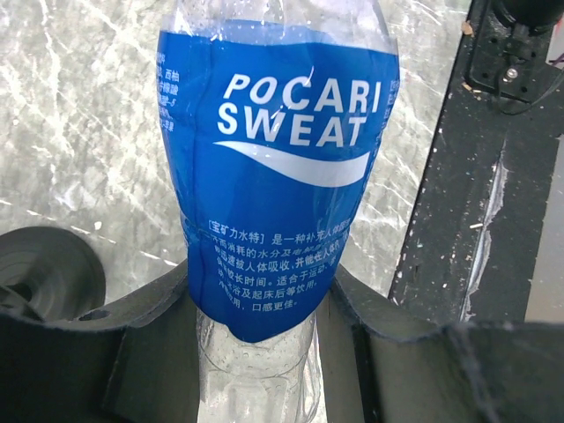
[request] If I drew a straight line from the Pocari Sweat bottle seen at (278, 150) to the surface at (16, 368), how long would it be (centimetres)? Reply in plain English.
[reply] ~5 centimeters
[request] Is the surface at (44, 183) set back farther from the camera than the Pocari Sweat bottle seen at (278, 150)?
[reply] Yes.
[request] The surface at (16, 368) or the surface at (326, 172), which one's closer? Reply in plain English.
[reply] Going with the surface at (16, 368).
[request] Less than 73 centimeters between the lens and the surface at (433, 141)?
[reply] Yes.
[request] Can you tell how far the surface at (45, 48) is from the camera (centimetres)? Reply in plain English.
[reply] I'd estimate 32 centimeters.
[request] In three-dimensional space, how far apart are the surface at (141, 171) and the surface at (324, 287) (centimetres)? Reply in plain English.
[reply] approx 25 centimeters
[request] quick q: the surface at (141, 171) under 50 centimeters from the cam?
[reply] Yes.
